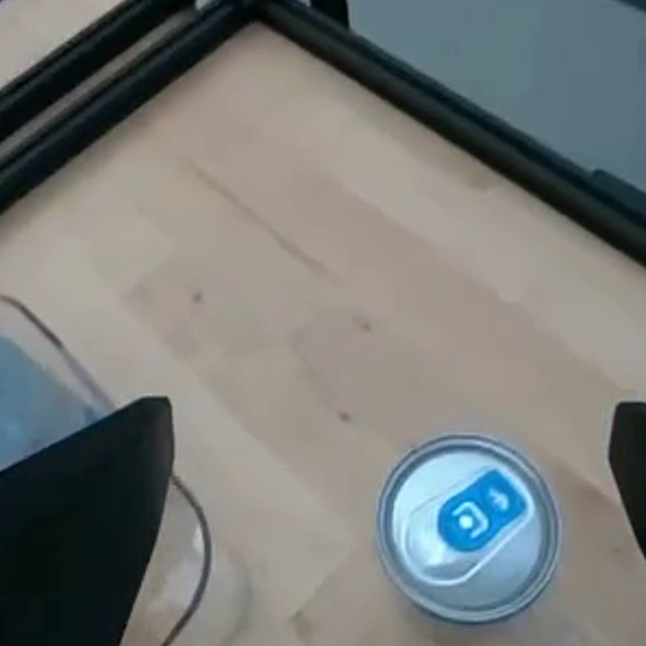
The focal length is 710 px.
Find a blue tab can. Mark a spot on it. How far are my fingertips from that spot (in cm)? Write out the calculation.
Where the fingertips would meet: at (395, 417), depth ~ 10.9 cm
Blue tab can: at (466, 510), depth ~ 19.8 cm
Forward = object depth - fingertip depth = 19.8 - 10.9 = 8.9 cm
Right of the fingertips ~ 2.9 cm
Down from the fingertips ~ 4.1 cm
Straight-line distance = sqrt(forward**2 + right**2 + down**2) = sqrt(8.9**2 + 2.9**2 + 4.1**2) = 10.2 cm
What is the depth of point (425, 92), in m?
0.427
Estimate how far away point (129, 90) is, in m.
0.468
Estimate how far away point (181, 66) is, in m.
0.481
